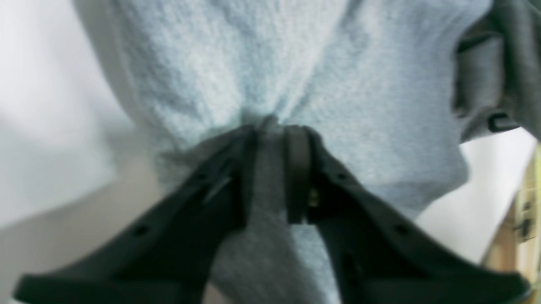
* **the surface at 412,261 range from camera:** 0.05m
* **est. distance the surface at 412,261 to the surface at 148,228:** 0.06m
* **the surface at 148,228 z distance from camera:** 0.06m
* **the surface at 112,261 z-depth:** 0.05m
